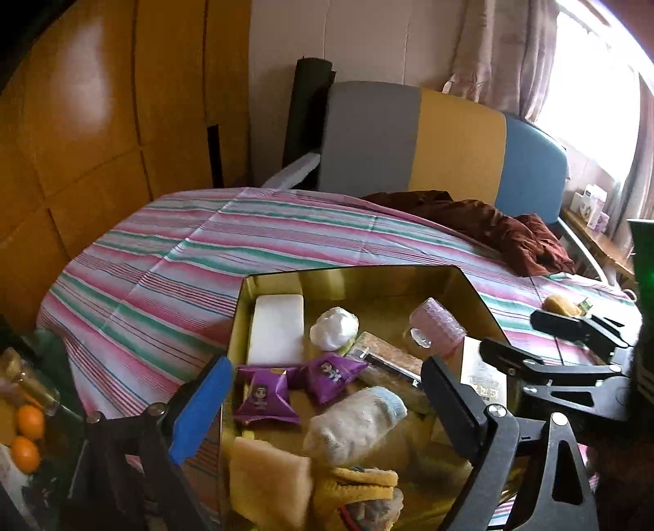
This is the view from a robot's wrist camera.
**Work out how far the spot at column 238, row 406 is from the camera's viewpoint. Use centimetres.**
19.4 cm

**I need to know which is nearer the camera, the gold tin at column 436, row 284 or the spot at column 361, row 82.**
the gold tin at column 436, row 284

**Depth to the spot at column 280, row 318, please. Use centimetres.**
27.6 cm

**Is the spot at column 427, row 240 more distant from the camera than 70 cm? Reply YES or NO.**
NO

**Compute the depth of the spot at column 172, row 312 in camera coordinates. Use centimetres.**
29.5 cm

